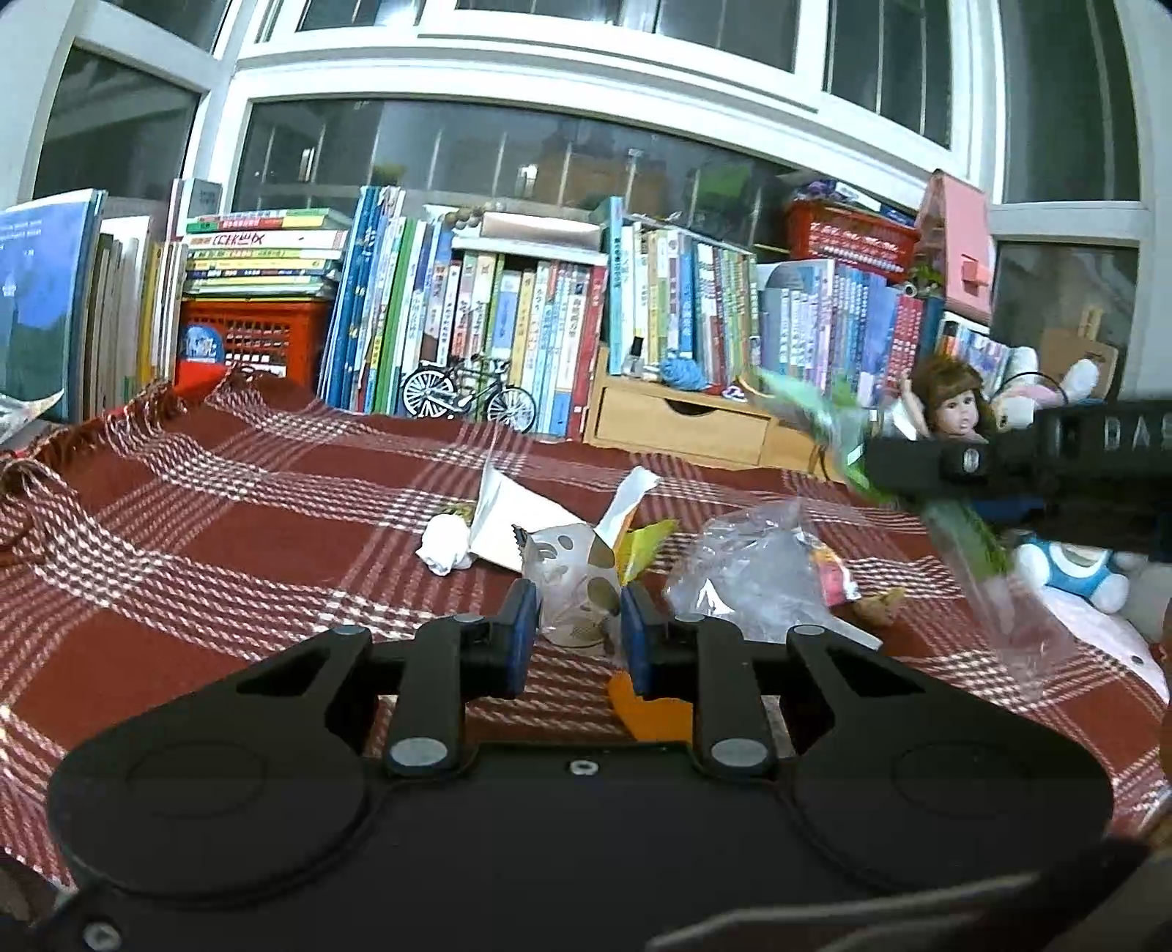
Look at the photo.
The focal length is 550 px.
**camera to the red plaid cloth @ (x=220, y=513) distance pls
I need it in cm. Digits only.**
32.9

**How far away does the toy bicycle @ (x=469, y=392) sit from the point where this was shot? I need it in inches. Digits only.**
27.8

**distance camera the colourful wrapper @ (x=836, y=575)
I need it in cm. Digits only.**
38.6

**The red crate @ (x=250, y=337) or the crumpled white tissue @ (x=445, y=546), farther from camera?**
red crate

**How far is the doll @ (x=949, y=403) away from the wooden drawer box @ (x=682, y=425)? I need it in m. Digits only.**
0.378

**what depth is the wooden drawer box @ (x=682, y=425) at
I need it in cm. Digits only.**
72.0

